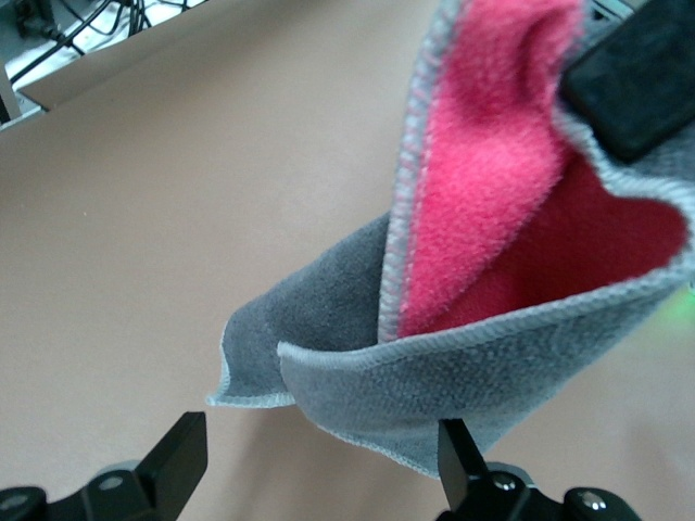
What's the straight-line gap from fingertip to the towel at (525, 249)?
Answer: Around 10cm.
